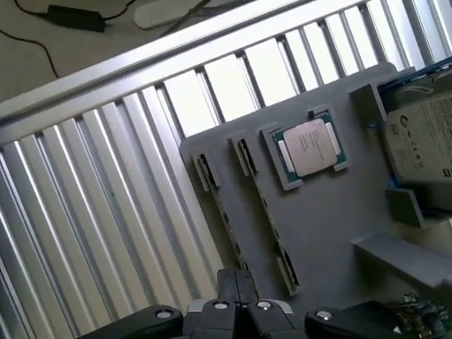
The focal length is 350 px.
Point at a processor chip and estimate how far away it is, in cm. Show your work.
Location: (310, 147)
Endpoints: (302, 124), (319, 170)
Span in pixels = sqrt((319 - 302)^2 + (170 - 124)^2) = 49 px
Real span ≈ 4.3 cm
Distance from the camera = focal length * real span / span in pixels = 350 * 4.3 / 49 = 30.7 cm
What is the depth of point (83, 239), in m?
0.329
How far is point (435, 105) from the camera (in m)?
0.229
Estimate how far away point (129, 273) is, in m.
0.328
